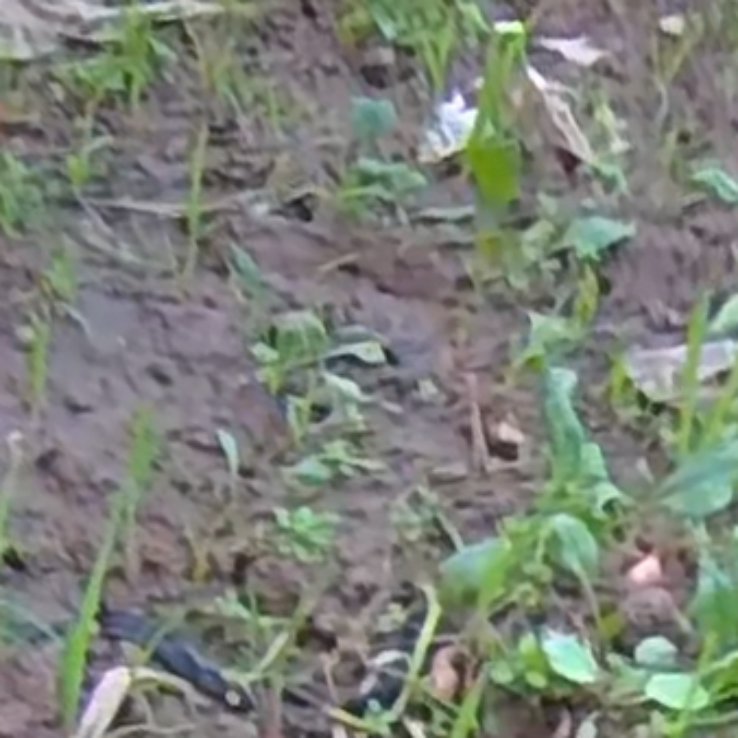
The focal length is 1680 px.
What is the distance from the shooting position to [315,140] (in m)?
0.97

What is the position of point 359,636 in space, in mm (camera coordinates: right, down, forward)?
(-4, 112, 696)

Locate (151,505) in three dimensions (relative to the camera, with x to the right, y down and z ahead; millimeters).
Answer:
(-98, 62, 753)

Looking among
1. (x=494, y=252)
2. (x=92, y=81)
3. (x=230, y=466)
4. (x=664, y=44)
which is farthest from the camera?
(x=664, y=44)

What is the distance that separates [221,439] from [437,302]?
157 mm

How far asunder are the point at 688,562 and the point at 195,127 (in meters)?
0.41

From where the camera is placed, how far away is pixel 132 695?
0.65 m

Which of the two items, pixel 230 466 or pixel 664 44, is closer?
pixel 230 466

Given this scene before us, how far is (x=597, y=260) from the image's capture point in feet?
2.93

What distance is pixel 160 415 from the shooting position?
0.81 meters

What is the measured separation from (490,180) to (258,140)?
138 mm

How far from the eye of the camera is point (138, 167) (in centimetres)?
95.2

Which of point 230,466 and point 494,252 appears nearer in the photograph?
point 230,466

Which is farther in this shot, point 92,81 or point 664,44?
point 664,44

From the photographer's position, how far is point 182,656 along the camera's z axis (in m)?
0.69

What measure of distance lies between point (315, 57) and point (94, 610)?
0.46 meters

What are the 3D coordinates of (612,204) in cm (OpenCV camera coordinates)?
(13.4, -9.1, 93.0)

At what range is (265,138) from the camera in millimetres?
970

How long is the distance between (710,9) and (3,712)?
2.154ft

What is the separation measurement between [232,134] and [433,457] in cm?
27.9

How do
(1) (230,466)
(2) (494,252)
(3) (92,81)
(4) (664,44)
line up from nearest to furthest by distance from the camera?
(1) (230,466)
(2) (494,252)
(3) (92,81)
(4) (664,44)

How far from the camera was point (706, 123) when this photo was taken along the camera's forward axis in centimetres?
101.9

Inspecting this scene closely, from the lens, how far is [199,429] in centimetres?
79.6
